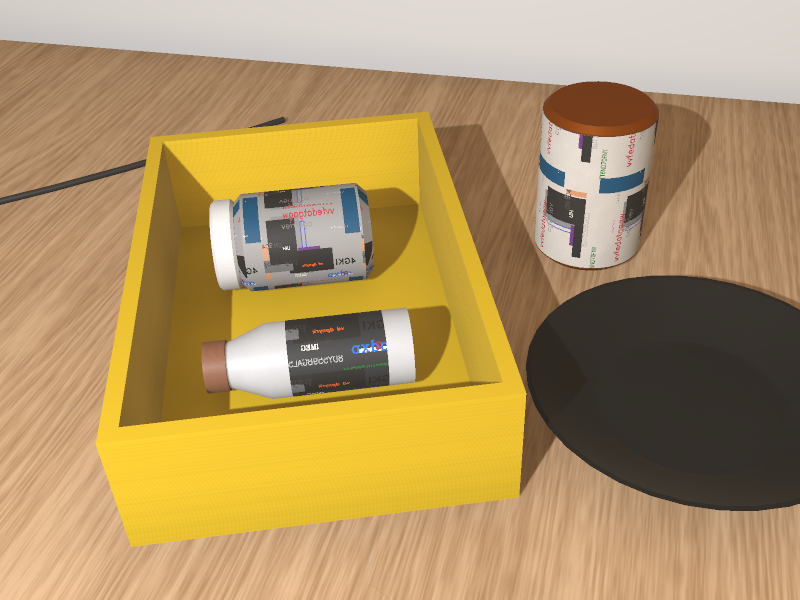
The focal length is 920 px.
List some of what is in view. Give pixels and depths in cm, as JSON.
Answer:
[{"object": "bottle", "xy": [314, 355], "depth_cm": 51.3}, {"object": "jar", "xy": [292, 237], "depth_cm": 58.2}]

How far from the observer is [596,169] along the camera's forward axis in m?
0.58

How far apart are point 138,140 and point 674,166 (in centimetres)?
46.0

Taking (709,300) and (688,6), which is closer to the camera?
(709,300)

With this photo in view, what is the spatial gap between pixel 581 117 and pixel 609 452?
0.22 meters

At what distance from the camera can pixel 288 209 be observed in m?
0.59

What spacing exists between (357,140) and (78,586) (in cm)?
35.9

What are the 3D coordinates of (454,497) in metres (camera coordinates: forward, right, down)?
(0.472, 0.028, 0.102)

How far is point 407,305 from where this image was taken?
60.5 cm

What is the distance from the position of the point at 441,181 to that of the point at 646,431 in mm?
203

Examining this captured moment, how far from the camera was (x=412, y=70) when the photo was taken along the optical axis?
0.90 m

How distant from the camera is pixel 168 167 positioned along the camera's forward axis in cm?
65.8

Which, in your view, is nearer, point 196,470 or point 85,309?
point 196,470

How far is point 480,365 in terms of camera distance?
500 mm

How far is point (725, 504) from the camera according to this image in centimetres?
44.1

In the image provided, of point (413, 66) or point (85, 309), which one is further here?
point (413, 66)

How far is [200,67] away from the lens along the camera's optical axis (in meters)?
0.93

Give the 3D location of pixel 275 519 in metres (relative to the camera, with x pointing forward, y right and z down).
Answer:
(0.464, -0.063, 0.111)
